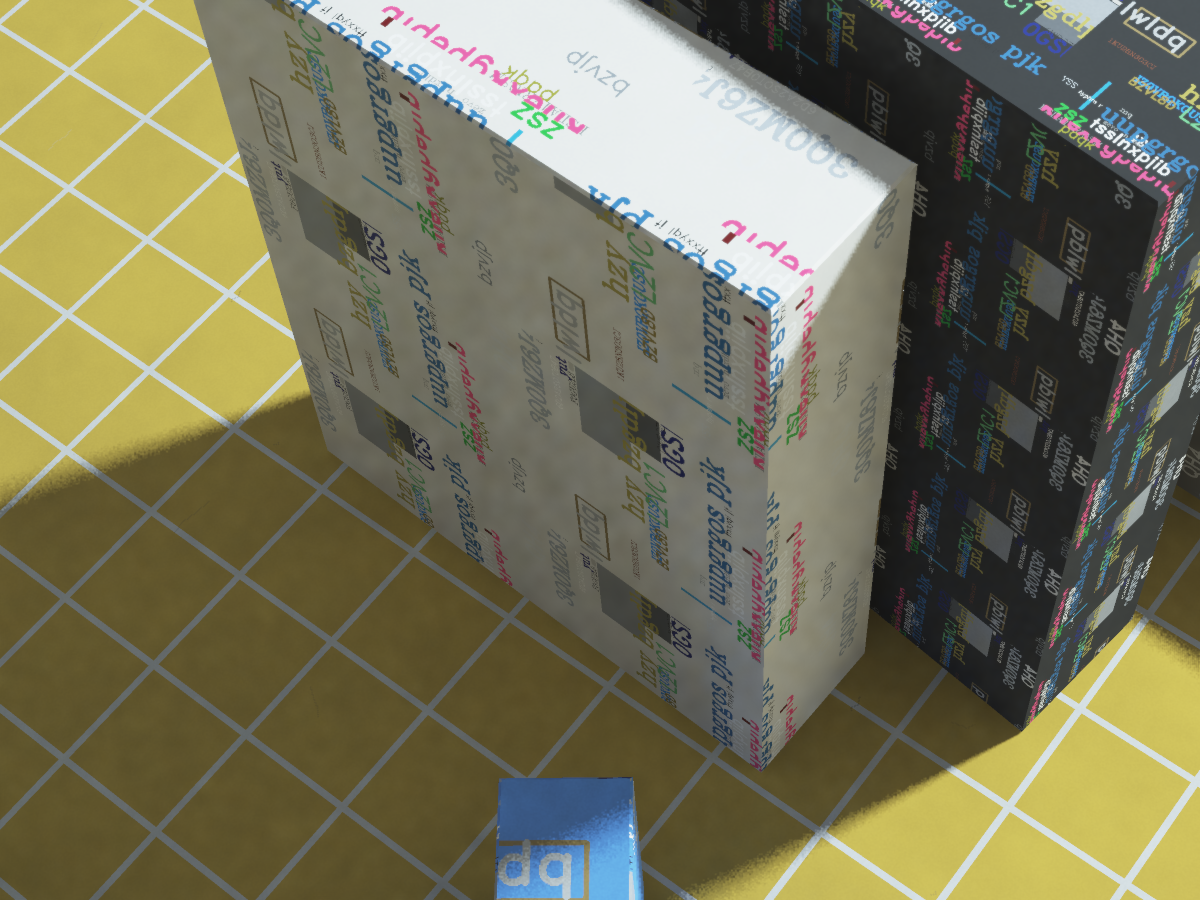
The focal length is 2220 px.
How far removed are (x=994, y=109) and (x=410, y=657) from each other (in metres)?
0.32

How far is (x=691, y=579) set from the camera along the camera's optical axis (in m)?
0.64

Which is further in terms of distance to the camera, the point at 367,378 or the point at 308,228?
the point at 367,378

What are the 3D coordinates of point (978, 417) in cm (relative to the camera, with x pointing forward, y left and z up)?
(60.5, -10.3, 0.9)

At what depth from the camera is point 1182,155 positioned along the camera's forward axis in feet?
1.61

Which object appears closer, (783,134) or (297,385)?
(783,134)

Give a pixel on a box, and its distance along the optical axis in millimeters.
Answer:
[592, 319], 564 millimeters

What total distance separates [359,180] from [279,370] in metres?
0.22

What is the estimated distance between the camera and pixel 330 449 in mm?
786

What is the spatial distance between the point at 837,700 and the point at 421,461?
0.517ft

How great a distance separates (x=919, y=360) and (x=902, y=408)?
0.03 metres

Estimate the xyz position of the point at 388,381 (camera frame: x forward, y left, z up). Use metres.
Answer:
(0.698, 0.067, 0.022)

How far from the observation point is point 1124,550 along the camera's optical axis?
667 mm

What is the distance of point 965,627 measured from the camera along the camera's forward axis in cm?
69.9

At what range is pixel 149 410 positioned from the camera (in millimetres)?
803

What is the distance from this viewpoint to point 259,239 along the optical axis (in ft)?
2.76

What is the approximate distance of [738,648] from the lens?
0.65 meters

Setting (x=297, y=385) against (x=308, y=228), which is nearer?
(x=308, y=228)
